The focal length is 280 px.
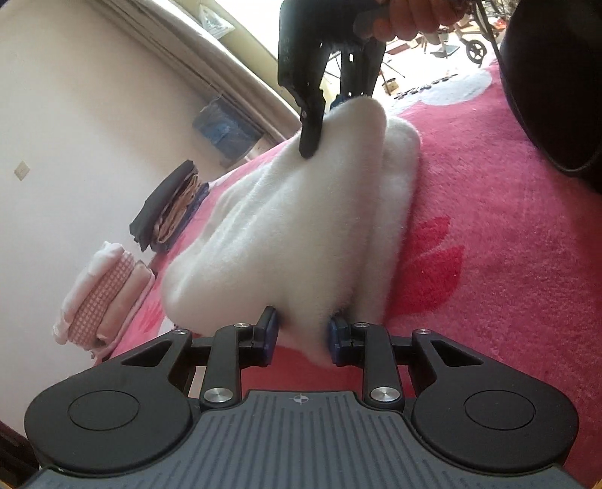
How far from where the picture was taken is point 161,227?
27.05 inches

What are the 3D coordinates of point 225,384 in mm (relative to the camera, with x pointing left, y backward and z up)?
(20, -66, -36)

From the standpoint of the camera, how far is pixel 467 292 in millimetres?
139

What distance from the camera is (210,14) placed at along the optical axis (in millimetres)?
1277

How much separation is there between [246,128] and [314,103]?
1.546 metres

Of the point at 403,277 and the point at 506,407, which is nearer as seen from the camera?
the point at 506,407

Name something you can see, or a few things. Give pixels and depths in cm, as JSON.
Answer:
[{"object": "pink blanket", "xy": [489, 263], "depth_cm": 13.8}]

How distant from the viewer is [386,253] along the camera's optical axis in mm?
174

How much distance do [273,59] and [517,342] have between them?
1940 millimetres

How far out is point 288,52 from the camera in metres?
0.170

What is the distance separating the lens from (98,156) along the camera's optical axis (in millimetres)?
1252

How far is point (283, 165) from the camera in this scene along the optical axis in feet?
0.674

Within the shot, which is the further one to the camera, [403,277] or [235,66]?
[235,66]

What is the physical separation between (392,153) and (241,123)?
156.2 centimetres

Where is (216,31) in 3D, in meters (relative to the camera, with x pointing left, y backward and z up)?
(0.540, -1.327, 1.356)

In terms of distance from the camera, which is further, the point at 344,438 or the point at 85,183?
the point at 85,183

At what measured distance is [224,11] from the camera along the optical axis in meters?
1.293

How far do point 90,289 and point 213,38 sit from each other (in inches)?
60.01
